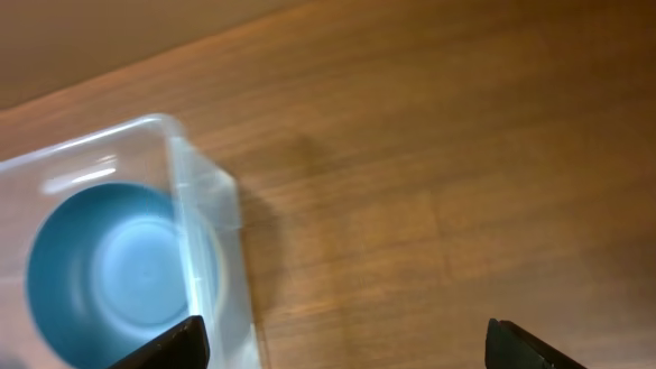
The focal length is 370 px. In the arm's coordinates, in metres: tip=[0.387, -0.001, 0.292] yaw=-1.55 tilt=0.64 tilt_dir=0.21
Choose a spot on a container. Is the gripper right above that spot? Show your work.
Container: pixel (140, 151)
Going straight down, the gripper lands at: (395, 288)
Offset right in the picture ≈ -0.241 m
Offset up in the picture ≈ 0.130 m
Picture right, in the arm's axes = (cos(yaw), sin(yaw)) = (cos(-1.55), sin(-1.55)) = (0.021, -1.000)
Picture up, in the arm's axes = (-sin(yaw), cos(yaw)) = (1.000, 0.021)
Move = offset right * picture right + offset up * picture up = -0.241 * (0.021, -1.000) + 0.130 * (1.000, 0.021) = (0.125, 0.244) m
Target = tip + move = (0.387, -0.001) + (0.125, 0.244) = (0.512, 0.243) m
Distance to move = sqrt(0.125^2 + 0.244^2) = 0.274 m
Lined up (within 0.02 m)? 0.274 >= 0.02, so no
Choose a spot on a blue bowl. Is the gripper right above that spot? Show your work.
Blue bowl: pixel (105, 275)
Going straight down, the gripper lands at: (395, 288)
Offset right in the picture ≈ -0.327 m
Offset up in the picture ≈ 0.011 m
Picture right, in the arm's axes = (cos(yaw), sin(yaw)) = (cos(-1.55), sin(-1.55)) = (0.021, -1.000)
Picture up, in the arm's axes = (-sin(yaw), cos(yaw)) = (1.000, 0.021)
Move = offset right * picture right + offset up * picture up = -0.327 * (0.021, -1.000) + 0.011 * (1.000, 0.021) = (0.004, 0.327) m
Target = tip + move = (0.387, -0.001) + (0.004, 0.327) = (0.391, 0.326) m
Distance to move = sqrt(0.004^2 + 0.327^2) = 0.327 m
Lined up (within 0.02 m)? 0.327 >= 0.02, so no
